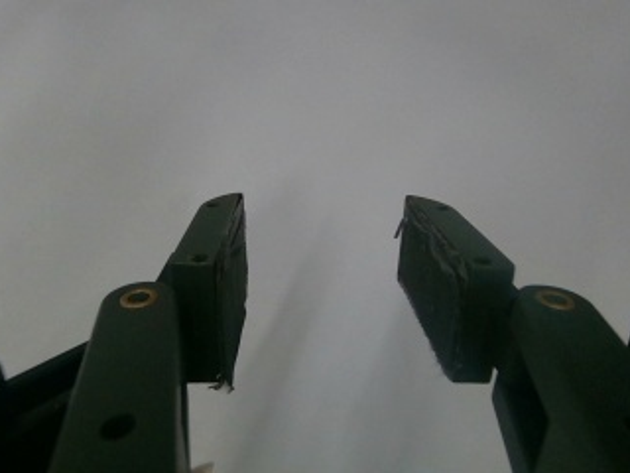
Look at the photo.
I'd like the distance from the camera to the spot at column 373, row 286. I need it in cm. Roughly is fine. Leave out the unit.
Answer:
17
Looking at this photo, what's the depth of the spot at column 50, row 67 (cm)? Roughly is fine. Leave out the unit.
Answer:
18
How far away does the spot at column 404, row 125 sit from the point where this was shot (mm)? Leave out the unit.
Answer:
188
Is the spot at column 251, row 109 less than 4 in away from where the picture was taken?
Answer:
No
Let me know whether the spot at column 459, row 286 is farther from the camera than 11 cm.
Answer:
No
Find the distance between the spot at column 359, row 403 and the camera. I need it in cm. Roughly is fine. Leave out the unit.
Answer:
15
